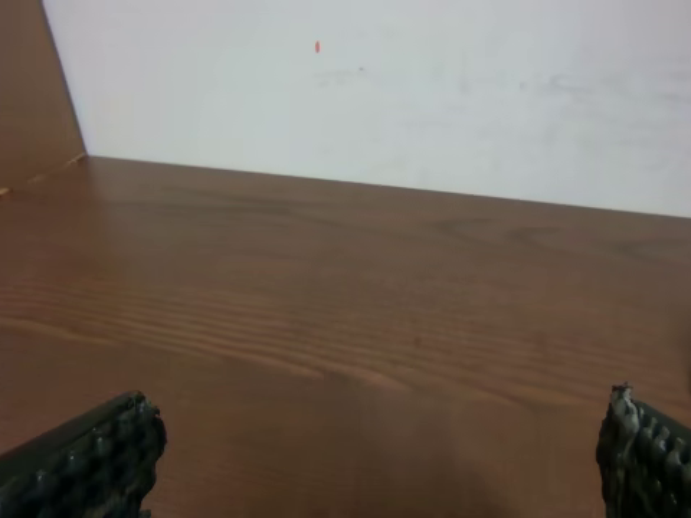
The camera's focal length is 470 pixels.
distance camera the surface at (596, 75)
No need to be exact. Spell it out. Fifty-one centimetres.
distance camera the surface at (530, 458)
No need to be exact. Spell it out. Twenty-seven centimetres.
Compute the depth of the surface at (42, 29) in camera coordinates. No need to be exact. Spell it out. Sixty-two centimetres.
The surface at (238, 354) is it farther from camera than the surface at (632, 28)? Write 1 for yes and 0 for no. 0
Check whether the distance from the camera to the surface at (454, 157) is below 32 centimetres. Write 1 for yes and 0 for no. 0
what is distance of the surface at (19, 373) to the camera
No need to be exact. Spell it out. Thirty-four centimetres.
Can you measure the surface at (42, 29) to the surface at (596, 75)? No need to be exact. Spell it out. Sixty-eight centimetres.
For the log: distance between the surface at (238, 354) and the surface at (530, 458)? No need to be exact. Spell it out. Twenty-one centimetres.
